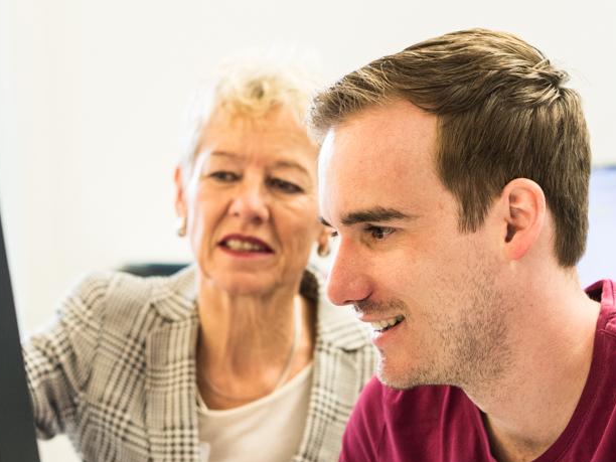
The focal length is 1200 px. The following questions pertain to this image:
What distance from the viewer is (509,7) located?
12.4 ft

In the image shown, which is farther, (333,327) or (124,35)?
(124,35)

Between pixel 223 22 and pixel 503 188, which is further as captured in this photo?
pixel 223 22

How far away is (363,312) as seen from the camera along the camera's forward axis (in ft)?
3.57

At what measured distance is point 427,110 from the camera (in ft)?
3.50

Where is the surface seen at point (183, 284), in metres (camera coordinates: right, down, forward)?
(-0.17, 0.08, 1.68)

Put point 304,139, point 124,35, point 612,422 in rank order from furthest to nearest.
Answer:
1. point 124,35
2. point 304,139
3. point 612,422

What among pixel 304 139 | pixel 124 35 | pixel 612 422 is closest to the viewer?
pixel 612 422

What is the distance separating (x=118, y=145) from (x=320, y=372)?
1.45 m

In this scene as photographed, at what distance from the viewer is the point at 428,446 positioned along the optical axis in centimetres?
118

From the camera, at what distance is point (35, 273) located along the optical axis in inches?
107

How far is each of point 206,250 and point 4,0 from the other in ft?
4.31

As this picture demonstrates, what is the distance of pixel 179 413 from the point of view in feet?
5.00

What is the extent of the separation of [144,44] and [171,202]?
0.38 m

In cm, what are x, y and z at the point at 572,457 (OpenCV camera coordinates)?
(23, 20, 104)

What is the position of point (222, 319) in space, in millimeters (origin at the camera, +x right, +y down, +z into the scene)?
(-116, 121, 1628)

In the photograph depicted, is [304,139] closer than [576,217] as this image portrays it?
No

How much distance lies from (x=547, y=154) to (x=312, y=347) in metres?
0.64

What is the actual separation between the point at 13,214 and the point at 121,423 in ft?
4.22

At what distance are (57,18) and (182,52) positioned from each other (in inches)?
13.6

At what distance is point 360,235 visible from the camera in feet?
3.52

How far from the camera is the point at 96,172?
111 inches

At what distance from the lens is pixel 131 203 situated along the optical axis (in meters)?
2.89
